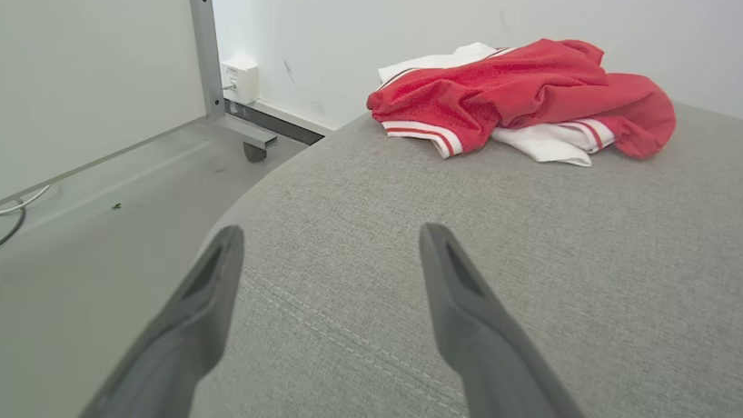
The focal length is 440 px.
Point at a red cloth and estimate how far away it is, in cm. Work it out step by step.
Pixel: (540, 83)
Opposite edges: (369, 97), (668, 98)
Size in the image = sqrt((668 - 369)**2 + (98 - 97)**2) = 299 px
Physical size ~ 23.6 cm
Depth = focal length * physical size / size in the image = 440 * 23.6 / 299 = 34.7 cm
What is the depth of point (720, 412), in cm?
19.8
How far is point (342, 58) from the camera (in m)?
0.91
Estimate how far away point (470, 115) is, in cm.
34.2
